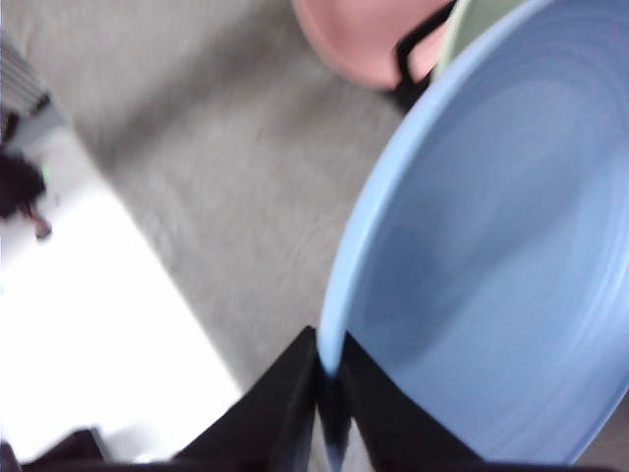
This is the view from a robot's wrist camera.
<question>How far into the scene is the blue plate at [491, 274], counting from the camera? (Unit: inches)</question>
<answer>6.3</answer>
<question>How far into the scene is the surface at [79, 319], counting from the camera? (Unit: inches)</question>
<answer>16.4</answer>
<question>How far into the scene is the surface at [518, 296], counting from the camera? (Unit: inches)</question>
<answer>6.6</answer>
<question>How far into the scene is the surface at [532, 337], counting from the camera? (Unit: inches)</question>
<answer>6.9</answer>
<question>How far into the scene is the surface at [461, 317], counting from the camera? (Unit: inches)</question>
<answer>6.2</answer>
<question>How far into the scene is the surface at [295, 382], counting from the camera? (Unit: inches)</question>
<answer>3.5</answer>
